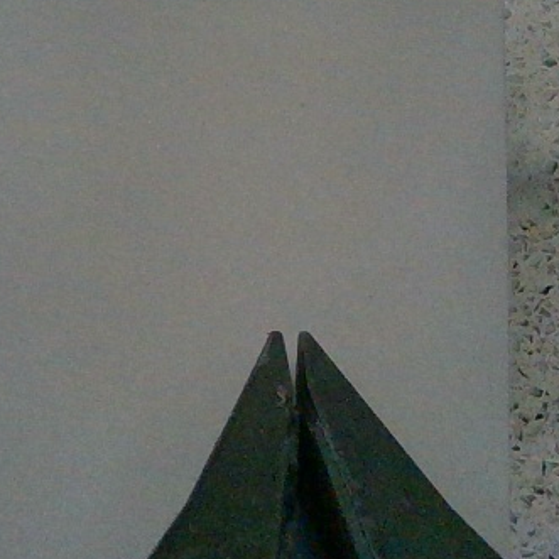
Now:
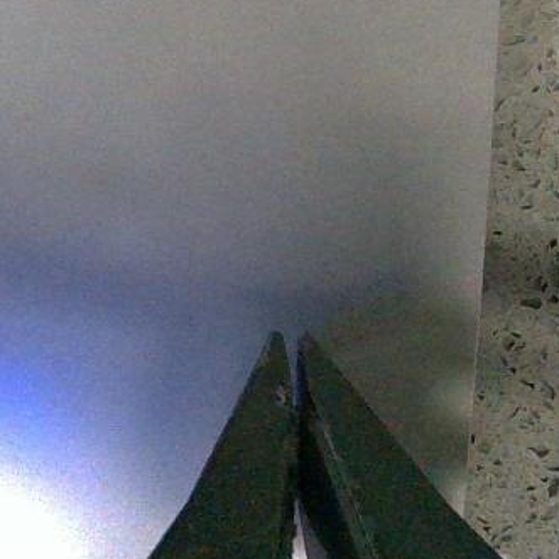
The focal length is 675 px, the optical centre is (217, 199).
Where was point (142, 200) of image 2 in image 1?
[219, 367]
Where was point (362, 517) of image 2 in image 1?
on the gripper
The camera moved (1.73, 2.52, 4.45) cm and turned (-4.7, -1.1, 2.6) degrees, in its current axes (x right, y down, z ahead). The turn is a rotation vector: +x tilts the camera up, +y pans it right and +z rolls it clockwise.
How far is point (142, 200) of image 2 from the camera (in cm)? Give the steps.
Match in image 1: (219, 367)
Lens distortion: small
With the camera's turn undone = (219, 367) rotated by (4.7, 1.1, -2.6) degrees = (238, 309)
Parallax in y = 309 - 200 = 109 px
Pixels from centre = 309 - 199 = 110 px
Depth = (focal length × move down - pixels from centre × move ahead) / parallax = (675 × 2.52 - 110 × 4.45) / 109 = (1701 - 489.5) / 109 = 1211.5 / 109 = 11.1 cm
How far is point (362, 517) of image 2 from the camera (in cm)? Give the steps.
Match in image 1: it moves with the camera, so can't triangulate
Estimated depth ≈ 6.6 cm
